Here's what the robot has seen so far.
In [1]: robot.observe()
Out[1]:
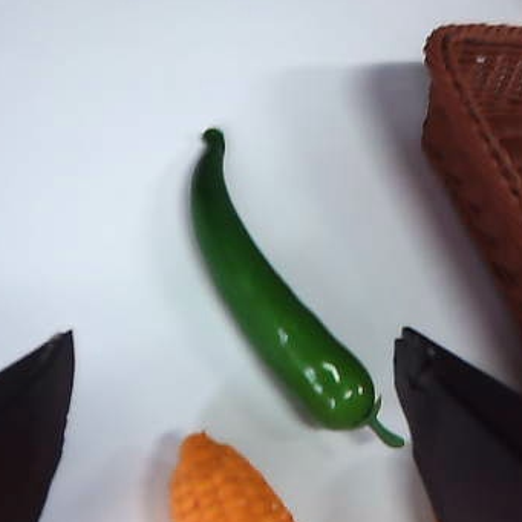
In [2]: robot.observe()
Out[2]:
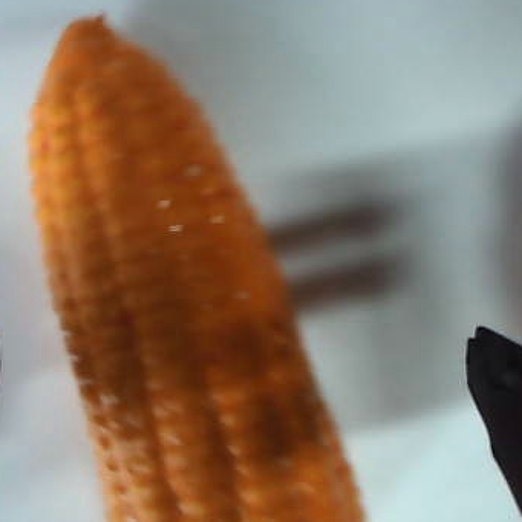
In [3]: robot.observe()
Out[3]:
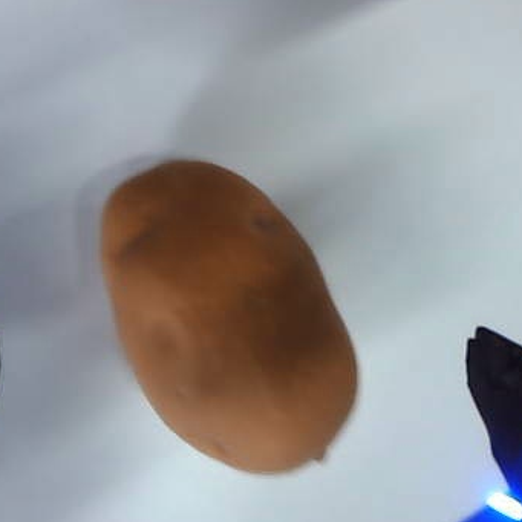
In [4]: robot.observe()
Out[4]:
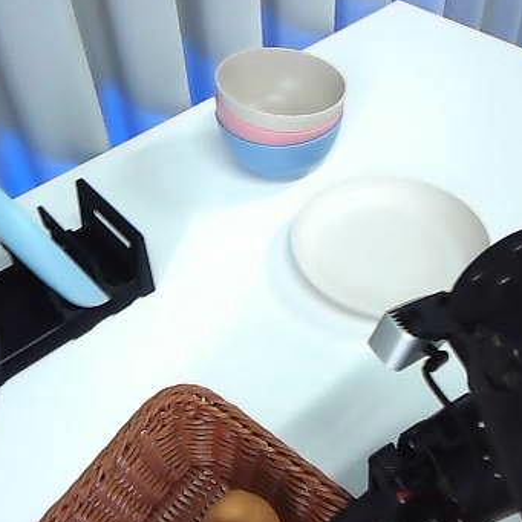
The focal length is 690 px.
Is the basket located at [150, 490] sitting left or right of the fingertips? Left.
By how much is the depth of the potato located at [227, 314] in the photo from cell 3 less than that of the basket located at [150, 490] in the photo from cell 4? 344 mm.
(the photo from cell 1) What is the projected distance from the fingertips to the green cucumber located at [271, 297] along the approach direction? 148 mm.
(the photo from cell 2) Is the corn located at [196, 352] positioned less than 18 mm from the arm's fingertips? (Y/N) N.
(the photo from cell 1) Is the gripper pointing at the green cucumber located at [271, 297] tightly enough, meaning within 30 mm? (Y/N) N.
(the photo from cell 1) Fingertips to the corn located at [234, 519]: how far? 120 mm.
